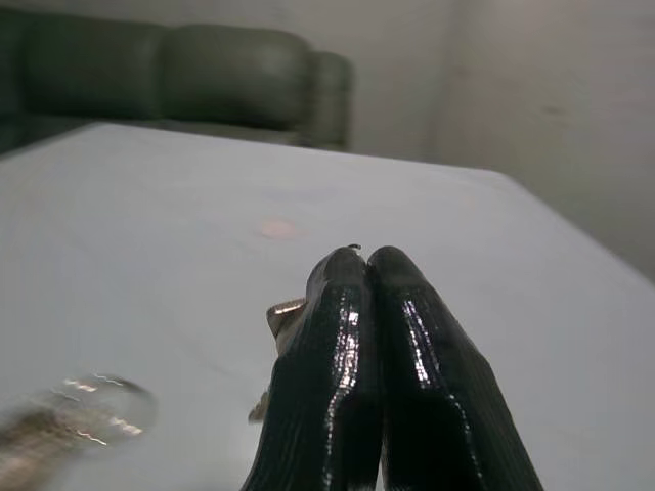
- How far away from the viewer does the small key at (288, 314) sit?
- Roughly 10.5 cm from the viewpoint.
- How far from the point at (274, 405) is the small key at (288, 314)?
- My estimate is 4.4 cm.
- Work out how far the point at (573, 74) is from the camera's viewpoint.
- It's 83.8 cm away.
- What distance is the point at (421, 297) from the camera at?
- Its depth is about 7.2 cm.
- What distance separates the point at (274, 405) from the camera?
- 6.2 cm from the camera.
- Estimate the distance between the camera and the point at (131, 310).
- The depth is 29.3 cm.
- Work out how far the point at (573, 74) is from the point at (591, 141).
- Close to 14.8 cm.
